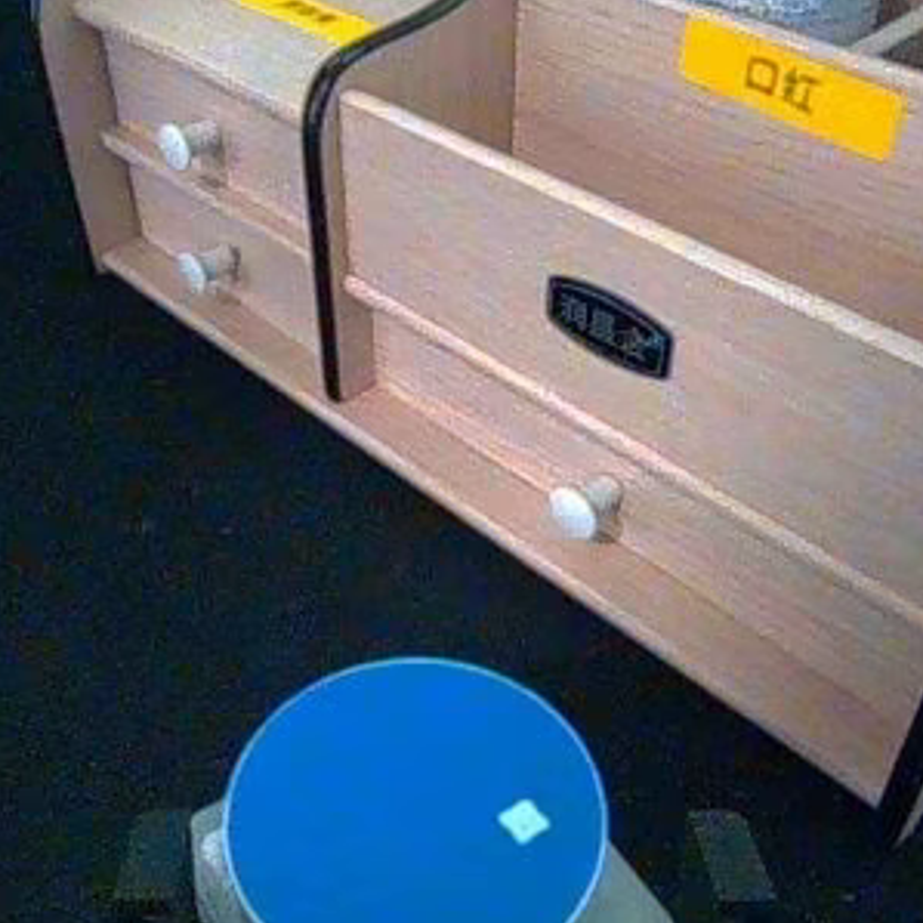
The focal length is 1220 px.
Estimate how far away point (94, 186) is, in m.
0.36
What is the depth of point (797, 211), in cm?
25.6
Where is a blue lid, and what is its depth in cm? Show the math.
Location: (412, 807)
Endpoints: (226, 828), (606, 828)
Size in the image = 606 - 226 = 380 px
True size ≈ 5.3 cm
Depth = focal length * true size / size in the image = 1220 * 5.3 / 380 = 17.0 cm
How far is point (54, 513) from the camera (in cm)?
30.2
